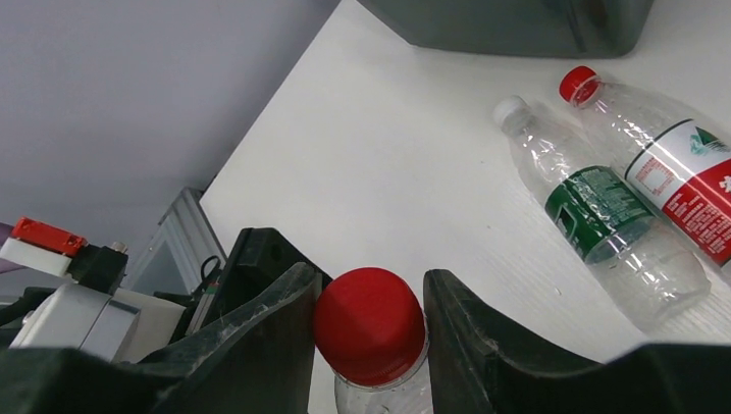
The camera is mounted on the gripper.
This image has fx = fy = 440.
Input: Depth order question: does the spot at pixel <709, 39> come after the spot at pixel <431, 168> going away from the camera? Reply YES or NO.
Output: NO
Input: camera to the spot at pixel <193, 161> distance pls
I need it in centimetres.
Output: 74.3 cm
Input: does the camera sit more than 30 cm from the spot at pixel <376, 210>
Reply YES or NO.
Output: YES
Input: Do you think the spot at pixel <538, 147> or the spot at pixel <394, 122> is closer to the camera?
Output: the spot at pixel <538, 147>
Input: For this image, determine the depth of the spot at pixel <499, 273>. I need it in centimetres.
Output: 41.7 cm
Input: Give an estimate of the distance between the spot at pixel <394, 122> and the spot at pixel <709, 39>. I need it in centimetres.
Output: 31.3 cm
Input: Estimate the distance that separates the spot at pixel <193, 161> and the spot at pixel <431, 168>. I need it in centimetres.
Output: 44.1 cm
